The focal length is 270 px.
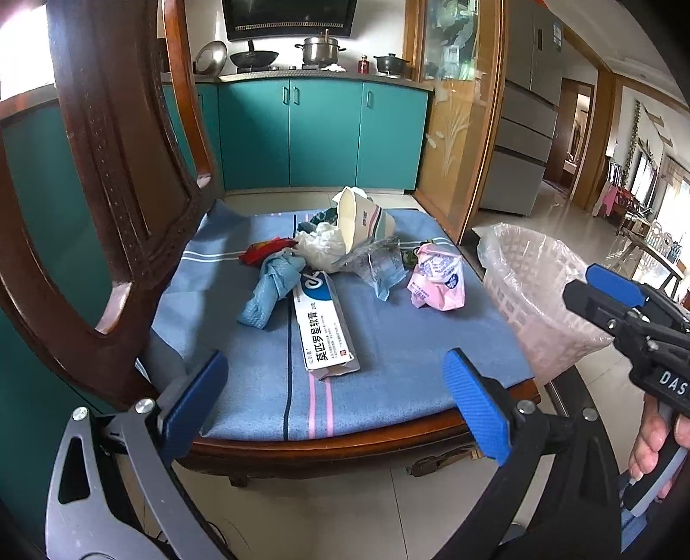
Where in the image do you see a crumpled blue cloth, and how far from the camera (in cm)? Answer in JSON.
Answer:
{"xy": [270, 291], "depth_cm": 26.7}

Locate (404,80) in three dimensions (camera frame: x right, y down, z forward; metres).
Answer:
(0.412, -1.162, 1.206)

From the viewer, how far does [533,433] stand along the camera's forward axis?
50mm

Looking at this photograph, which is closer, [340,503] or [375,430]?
[375,430]

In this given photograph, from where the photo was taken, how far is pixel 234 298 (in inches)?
12.08

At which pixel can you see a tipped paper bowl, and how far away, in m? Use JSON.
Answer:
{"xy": [362, 220], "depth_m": 0.350}

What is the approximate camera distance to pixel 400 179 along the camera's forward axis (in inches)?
64.95

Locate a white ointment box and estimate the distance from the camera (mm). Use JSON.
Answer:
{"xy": [324, 328], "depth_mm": 249}

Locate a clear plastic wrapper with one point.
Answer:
(380, 267)

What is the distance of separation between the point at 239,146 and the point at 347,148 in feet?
2.124

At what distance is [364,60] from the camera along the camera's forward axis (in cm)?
142.0

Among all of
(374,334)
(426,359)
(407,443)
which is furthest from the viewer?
(374,334)

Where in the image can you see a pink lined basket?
[531, 293]

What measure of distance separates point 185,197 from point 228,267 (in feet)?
0.383

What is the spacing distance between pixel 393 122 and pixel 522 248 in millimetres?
1319

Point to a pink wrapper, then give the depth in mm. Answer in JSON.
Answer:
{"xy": [438, 276], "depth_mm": 274}

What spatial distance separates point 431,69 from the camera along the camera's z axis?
1239mm

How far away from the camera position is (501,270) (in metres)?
0.290

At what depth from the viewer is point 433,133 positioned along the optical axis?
1367mm

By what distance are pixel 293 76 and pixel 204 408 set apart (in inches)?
62.47

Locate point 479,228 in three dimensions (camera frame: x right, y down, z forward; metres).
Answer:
(0.900, -0.305, 1.459)

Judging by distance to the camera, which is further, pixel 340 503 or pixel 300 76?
pixel 300 76

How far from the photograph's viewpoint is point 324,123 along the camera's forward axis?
1.359 meters
